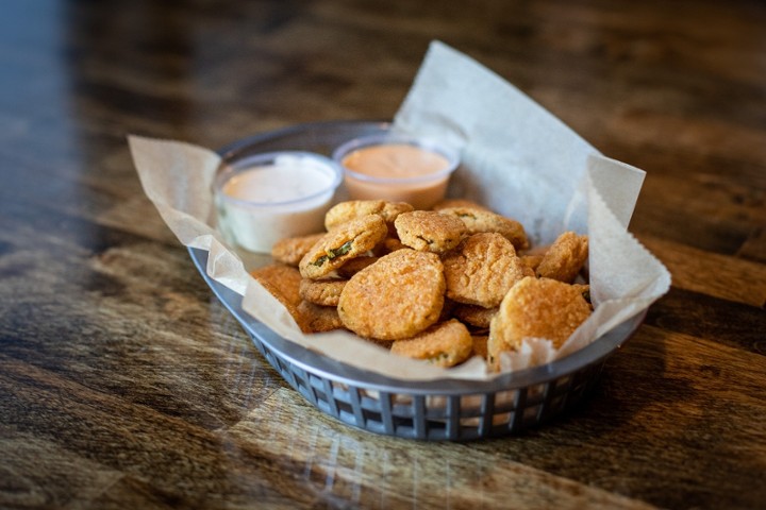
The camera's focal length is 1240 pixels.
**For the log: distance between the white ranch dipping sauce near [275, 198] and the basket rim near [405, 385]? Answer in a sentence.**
The vector from the white ranch dipping sauce near [275, 198] to the basket rim near [405, 385] has a length of 20.5 centimetres.

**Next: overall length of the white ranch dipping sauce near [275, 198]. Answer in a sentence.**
Measured along its longest side, the white ranch dipping sauce near [275, 198] is about 7.1 centimetres.

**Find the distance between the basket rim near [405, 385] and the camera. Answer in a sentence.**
Seen from the camera, the basket rim near [405, 385] lies at a depth of 50.7 centimetres.

